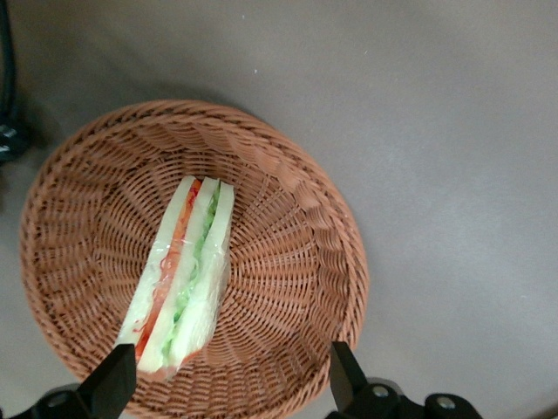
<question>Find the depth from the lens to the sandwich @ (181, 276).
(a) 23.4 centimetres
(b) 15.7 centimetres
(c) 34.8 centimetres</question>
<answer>(a) 23.4 centimetres</answer>
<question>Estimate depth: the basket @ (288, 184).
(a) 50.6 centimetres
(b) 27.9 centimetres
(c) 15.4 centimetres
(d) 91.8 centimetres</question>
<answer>(b) 27.9 centimetres</answer>
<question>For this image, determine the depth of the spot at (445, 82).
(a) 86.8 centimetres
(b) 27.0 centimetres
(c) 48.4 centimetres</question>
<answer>(b) 27.0 centimetres</answer>
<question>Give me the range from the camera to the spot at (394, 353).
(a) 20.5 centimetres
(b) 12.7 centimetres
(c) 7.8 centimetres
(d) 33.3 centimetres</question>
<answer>(d) 33.3 centimetres</answer>
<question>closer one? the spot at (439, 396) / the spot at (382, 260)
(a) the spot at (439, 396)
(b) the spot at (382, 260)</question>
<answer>(a) the spot at (439, 396)</answer>
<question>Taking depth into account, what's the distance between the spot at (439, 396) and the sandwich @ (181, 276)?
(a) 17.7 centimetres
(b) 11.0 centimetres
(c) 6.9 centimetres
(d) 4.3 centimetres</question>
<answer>(a) 17.7 centimetres</answer>
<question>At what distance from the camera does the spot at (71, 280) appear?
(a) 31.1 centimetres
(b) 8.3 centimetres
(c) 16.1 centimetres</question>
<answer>(a) 31.1 centimetres</answer>
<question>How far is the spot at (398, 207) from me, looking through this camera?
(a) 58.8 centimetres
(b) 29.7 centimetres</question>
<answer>(b) 29.7 centimetres</answer>
